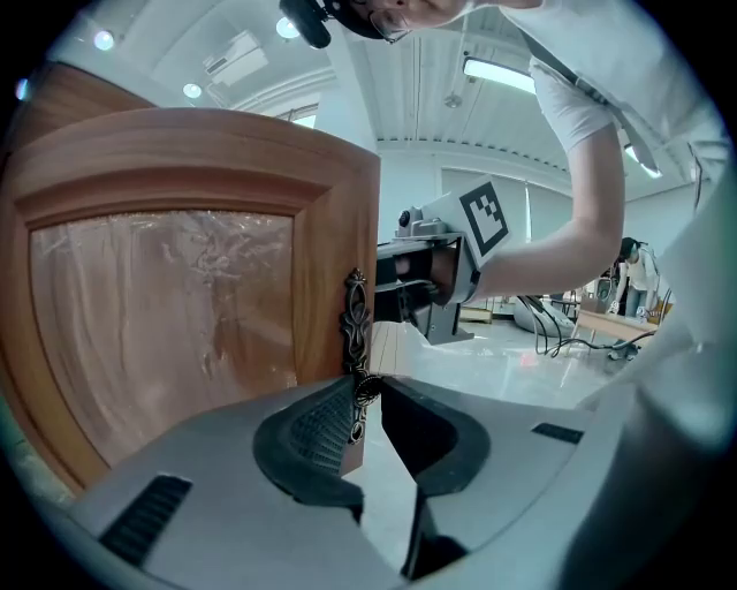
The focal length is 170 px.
<question>Quick one: depth of the point at (521, 363)? I need it in metres.</question>
<answer>1.36</answer>
<question>Depth reading at the point at (496, 354)? I need it in metres.</question>
<answer>1.56</answer>
<question>Work out whether the point at (500, 328) or the point at (443, 166) is the more distant one.</question>
<answer>point at (443, 166)</answer>
<question>Is distance camera to the point at (447, 144) smaller than 1.3 meters?</question>
<answer>no</answer>
<question>How much is the distance from the point at (496, 354) to the point at (521, 363)? I need it in metres.</question>
<answer>0.27</answer>
<question>Please give distance of the point at (456, 307) from the point at (443, 166). I need it in metres.</question>
<answer>3.60</answer>
<question>0.11 meters: is the point at (456, 307) farther than that from the camera?</question>
<answer>yes</answer>
<question>Camera-to-point at (382, 317) range? I need it in metres.</question>
<answer>0.20</answer>
